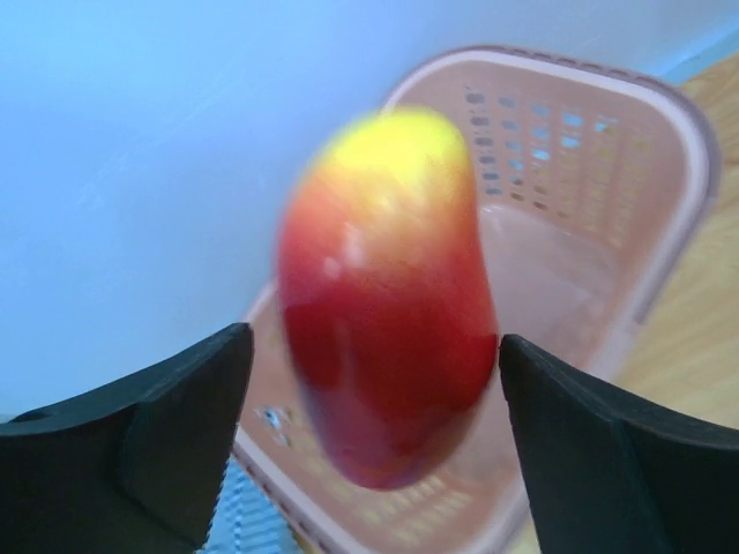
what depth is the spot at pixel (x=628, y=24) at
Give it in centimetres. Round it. 36
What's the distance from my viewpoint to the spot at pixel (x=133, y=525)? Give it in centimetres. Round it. 8
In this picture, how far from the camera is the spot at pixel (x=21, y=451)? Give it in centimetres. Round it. 5
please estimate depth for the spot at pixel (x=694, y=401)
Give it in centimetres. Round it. 33
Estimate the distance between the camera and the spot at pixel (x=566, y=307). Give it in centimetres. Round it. 38
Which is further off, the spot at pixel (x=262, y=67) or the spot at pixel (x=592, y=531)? spot at pixel (x=262, y=67)
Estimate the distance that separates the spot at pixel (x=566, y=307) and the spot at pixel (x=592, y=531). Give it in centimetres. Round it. 32
